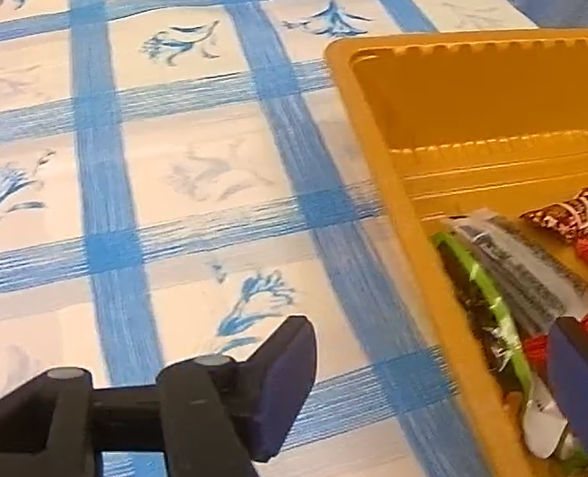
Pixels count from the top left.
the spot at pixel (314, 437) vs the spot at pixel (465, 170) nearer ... The spot at pixel (314, 437)
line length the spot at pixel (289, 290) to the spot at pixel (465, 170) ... 5.3 inches
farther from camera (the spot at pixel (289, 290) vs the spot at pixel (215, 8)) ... The spot at pixel (215, 8)
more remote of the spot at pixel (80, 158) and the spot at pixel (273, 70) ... The spot at pixel (273, 70)
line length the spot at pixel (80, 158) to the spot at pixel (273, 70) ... 5.5 inches
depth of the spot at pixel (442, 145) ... 15.5 inches
